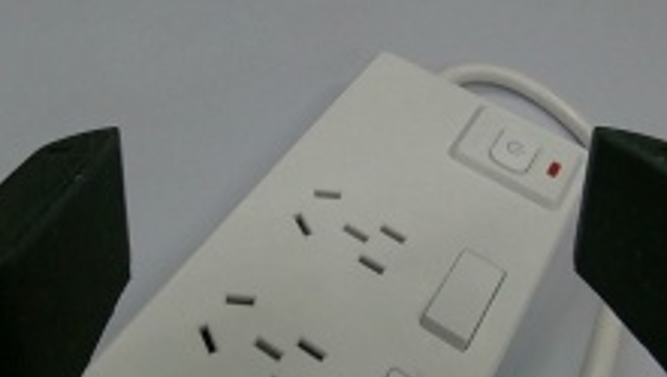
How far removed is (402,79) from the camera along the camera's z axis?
0.239 metres

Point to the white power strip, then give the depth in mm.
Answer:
(321, 357), 174 mm

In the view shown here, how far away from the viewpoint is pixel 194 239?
0.219 meters

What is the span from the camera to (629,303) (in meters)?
0.097

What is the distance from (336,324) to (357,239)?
0.092 feet

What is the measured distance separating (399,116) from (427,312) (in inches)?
2.94

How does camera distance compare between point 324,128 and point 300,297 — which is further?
point 324,128

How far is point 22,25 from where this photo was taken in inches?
10.68

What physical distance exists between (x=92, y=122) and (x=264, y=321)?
0.381 feet

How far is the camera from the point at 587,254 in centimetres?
10.7

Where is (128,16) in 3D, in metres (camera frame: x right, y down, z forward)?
(-0.090, -0.076, 0.281)

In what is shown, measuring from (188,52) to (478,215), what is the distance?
0.141m

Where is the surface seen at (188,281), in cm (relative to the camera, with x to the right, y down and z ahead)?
(-4.1, 2.6, 18.2)

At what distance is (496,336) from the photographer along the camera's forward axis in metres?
0.182

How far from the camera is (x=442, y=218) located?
0.203 meters

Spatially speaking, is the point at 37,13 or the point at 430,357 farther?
the point at 37,13

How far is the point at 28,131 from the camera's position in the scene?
23.9 cm

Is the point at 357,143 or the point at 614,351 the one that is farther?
the point at 357,143
